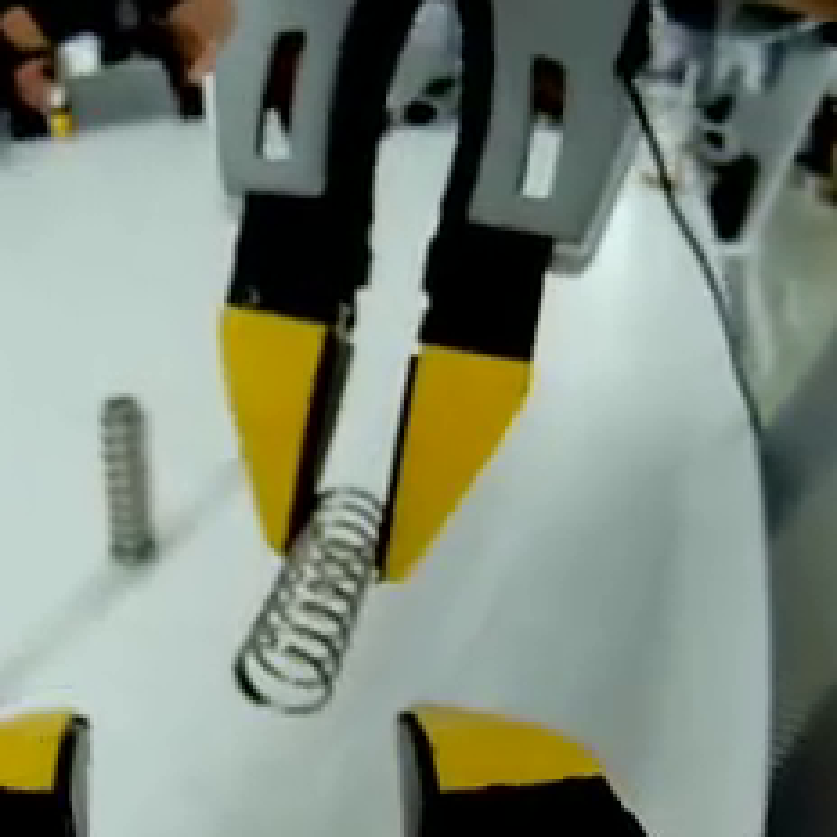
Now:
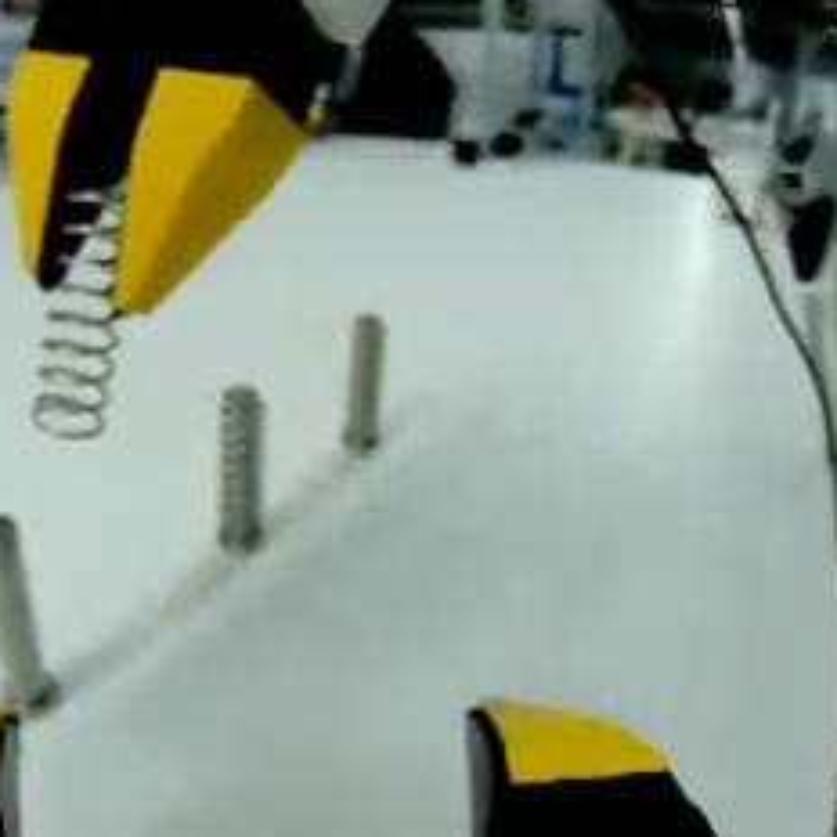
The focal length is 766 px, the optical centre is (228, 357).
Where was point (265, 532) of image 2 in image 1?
[158, 544]
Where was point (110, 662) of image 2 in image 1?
[4, 687]
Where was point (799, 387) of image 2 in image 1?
[720, 361]
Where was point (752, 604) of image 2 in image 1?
[672, 591]
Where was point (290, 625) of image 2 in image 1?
[193, 637]
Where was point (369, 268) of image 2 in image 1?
hidden
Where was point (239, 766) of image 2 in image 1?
[146, 788]
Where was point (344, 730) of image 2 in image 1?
[250, 745]
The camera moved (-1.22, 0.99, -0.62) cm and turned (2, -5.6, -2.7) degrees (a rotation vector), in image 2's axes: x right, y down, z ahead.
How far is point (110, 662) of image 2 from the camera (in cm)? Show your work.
Match in image 1: (4, 687)
Lens distortion: too large to triangulate
Estimated depth ≈ 20.9 cm
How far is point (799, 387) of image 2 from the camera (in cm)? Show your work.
Match in image 1: (720, 361)
Lens distortion: too large to triangulate
Estimated depth ≈ 38.7 cm
